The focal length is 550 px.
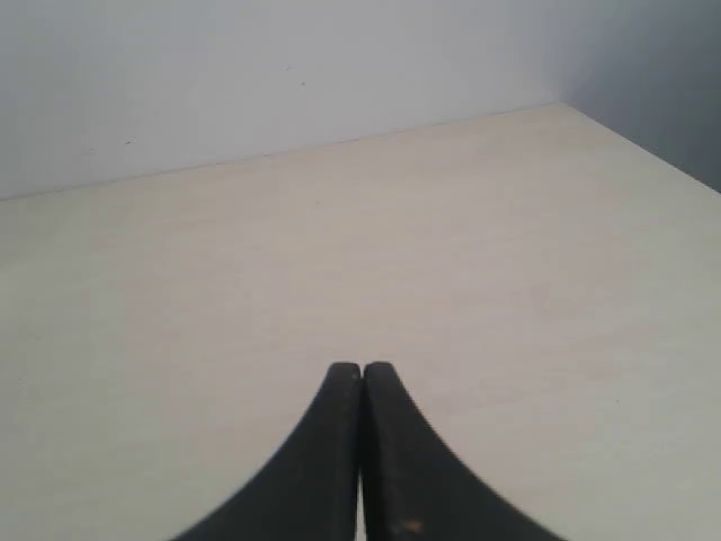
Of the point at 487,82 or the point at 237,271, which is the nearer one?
the point at 237,271

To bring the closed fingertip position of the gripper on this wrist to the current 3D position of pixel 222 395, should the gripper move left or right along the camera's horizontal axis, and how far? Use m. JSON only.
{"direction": "left", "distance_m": 0.089}

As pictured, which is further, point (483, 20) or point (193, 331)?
point (483, 20)

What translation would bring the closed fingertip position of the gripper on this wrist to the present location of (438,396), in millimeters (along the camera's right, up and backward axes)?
(51, -61, -230)

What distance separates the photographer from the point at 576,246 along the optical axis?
47.3 cm

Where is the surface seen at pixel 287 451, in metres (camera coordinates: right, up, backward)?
(-0.010, -0.030, -0.082)

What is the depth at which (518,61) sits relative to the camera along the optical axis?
703 mm

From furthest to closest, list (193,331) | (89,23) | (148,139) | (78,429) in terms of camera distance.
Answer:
(148,139), (89,23), (193,331), (78,429)

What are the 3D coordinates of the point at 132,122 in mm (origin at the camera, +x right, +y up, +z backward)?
(-258, 144, -636)

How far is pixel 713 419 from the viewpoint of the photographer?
32.2 centimetres

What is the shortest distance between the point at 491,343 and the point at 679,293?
0.151 m

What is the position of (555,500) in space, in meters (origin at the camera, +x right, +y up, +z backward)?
(0.102, -0.130, -0.290)

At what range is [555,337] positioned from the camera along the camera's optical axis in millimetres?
385

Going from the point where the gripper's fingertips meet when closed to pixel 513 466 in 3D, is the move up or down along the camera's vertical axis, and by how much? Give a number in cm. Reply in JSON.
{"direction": "down", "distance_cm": 8.8}

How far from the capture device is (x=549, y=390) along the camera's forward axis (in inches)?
13.69

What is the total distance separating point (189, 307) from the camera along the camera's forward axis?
0.447 metres

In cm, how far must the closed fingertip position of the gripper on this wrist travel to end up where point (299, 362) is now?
27.3

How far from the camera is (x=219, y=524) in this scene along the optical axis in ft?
0.207

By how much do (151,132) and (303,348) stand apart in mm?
383

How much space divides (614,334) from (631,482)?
0.376 feet

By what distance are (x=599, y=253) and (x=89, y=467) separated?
0.401m

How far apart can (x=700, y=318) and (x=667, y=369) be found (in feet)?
0.204

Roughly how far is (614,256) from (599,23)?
382 mm

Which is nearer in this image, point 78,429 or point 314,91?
point 78,429

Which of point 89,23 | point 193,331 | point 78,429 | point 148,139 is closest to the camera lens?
point 78,429

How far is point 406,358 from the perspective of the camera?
1.243 feet

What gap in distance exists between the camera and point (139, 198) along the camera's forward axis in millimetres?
619
